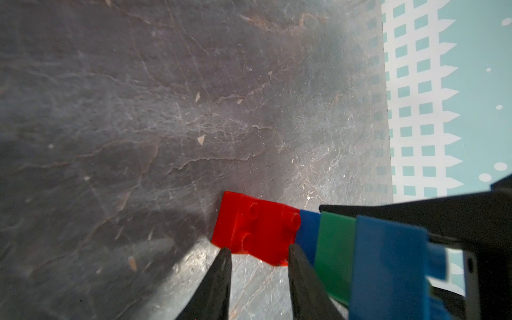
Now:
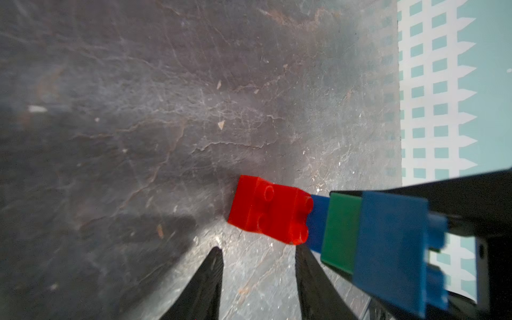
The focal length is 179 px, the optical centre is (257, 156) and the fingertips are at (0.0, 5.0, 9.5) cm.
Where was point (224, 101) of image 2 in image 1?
[204, 114]
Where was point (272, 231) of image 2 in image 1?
[259, 252]
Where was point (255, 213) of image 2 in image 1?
[239, 233]
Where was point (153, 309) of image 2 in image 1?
out of view
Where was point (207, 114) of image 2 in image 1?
[185, 129]
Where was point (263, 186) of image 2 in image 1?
[247, 203]
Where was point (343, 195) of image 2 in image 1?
[335, 214]
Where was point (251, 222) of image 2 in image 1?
[235, 243]
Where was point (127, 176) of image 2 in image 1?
[91, 206]
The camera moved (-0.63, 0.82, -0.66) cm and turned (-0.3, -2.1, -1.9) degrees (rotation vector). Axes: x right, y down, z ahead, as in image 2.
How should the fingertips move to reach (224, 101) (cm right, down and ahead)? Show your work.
In image 1: (204, 114)
Lens distortion: small
Corrected for the turn = (204, 114) rotated by (0.3, 2.1, 1.9) degrees = (212, 112)
Parallax in x = 212 - 224 = -12 px
Pixels from centre = 212 - 257 = -45 px
Depth = (focal length × move right - pixels from centre × move ahead) / parallax = (179 × (-0.63) - (-45) × (-0.66)) / (-12) = (-112.77 - 29.7) / (-12) = -142.47 / (-12) = 11.9 cm
Right of the camera ≈ -2.2 cm
Down from the camera ≈ -3.4 cm
Offset = (right, down, depth) - fingertips = (-2.2, -3.4, 11.9) - (0.0, 5.0, 9.5) = (-2.2, -8.4, 2.4) cm
If I closed now, would that point be between the fingertips? no
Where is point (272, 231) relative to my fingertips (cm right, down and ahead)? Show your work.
In image 1: (259, 252)
Lens distortion: small
Corrected for the turn = (259, 252) rotated by (0.3, 2.1, 1.9) degrees = (262, 251)
Parallax in y = 251 - 231 = 20 px
Pixels from centre = 251 - 156 = 95 px
Depth = (focal length × move down - pixels from centre × move ahead) / parallax = (179 × 0.82 - 95 × (-0.66)) / 20 = (146.78 - (-62.7)) / 20 = 209.48 / 20 = 10.5 cm
Right of the camera ≈ 0.9 cm
Down from the camera ≈ 4.2 cm
Offset = (right, down, depth) - fingertips = (0.9, 4.2, 10.5) - (0.0, 5.0, 9.5) = (0.9, -0.8, 1.0) cm
If I closed now, would that point be between the fingertips? maybe
